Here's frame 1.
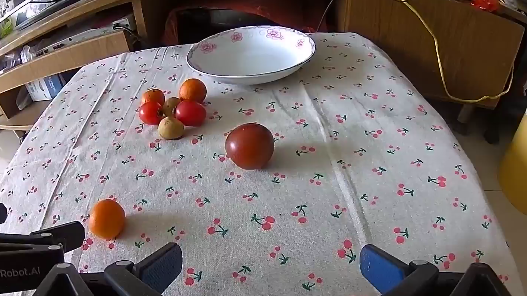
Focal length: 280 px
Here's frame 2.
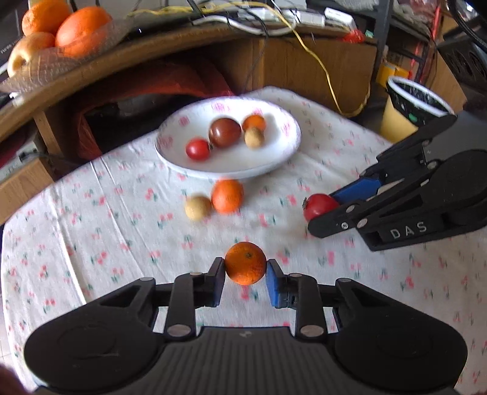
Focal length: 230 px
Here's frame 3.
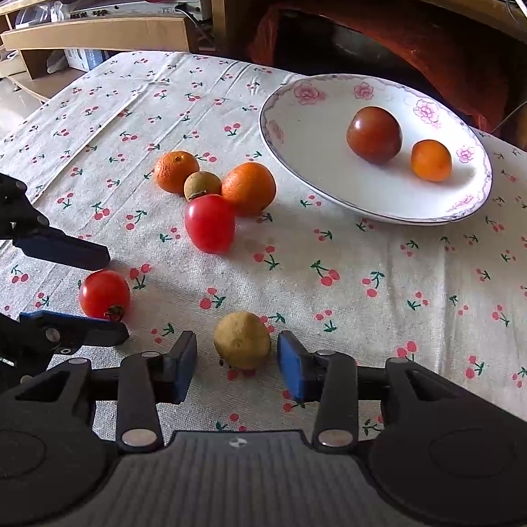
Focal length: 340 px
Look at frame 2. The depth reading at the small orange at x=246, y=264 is 14.7 cm.
